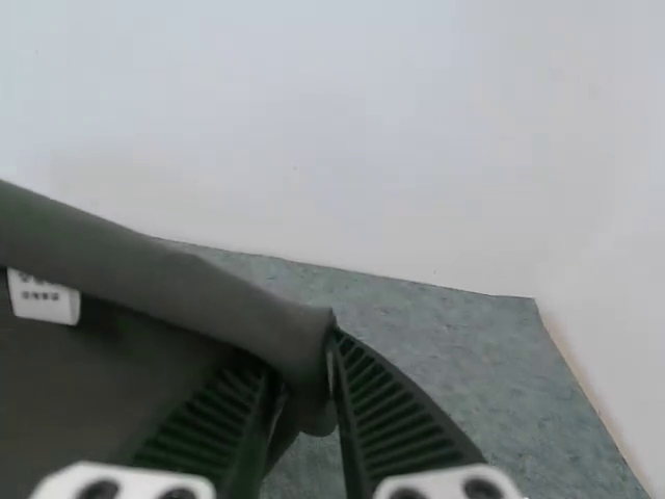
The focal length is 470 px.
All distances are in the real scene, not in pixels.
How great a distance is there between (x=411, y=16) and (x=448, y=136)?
135 mm

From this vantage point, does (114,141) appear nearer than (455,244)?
Yes

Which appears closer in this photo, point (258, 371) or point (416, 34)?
point (258, 371)

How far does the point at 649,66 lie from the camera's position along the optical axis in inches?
19.78

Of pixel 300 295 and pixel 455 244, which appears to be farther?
pixel 455 244

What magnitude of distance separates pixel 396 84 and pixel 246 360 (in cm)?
43.2

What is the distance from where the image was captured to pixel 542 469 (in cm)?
44.1

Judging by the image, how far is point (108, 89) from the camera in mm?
458

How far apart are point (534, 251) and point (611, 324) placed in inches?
5.19

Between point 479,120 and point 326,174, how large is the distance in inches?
7.11

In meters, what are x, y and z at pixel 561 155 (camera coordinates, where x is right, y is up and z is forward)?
(0.261, 0.112, 0.558)

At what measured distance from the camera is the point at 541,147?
21.61 inches

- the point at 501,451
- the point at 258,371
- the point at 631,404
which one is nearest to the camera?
the point at 258,371

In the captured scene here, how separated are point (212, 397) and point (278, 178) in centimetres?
46.0

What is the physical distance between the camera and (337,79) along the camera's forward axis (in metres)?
0.479

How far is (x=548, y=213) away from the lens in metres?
0.609

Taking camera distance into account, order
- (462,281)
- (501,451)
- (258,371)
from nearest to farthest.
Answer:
(258,371)
(501,451)
(462,281)

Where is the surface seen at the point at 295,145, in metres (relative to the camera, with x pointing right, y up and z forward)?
(-0.051, 0.116, 0.517)

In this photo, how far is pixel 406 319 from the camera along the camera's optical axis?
21.70 inches

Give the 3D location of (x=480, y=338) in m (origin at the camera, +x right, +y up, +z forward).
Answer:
(0.165, -0.105, 0.560)

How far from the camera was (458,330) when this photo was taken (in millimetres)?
560

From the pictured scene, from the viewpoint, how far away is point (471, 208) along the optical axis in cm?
59.2

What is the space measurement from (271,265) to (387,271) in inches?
6.53
